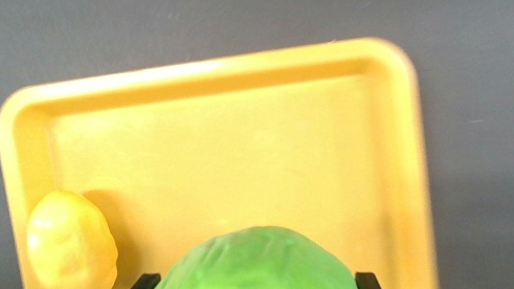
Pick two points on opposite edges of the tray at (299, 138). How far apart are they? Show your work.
Actual size ≈ 32.4 cm
Opposite edges: (13, 223), (426, 180)
Apparent size = √((426 - 13)² + (223 - 180)²) = 415 px
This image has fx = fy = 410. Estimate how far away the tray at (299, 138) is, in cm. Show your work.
Depth = focal length · actual size / apparent size = 410 · 32.4 / 415 = 32.0 cm
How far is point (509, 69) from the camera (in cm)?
32.3
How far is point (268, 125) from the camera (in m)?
0.335
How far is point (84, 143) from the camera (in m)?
0.343
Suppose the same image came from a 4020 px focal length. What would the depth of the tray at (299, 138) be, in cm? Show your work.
Depth = focal length · actual size / apparent size = 4020 · 32.4 / 415 = 313.9 cm
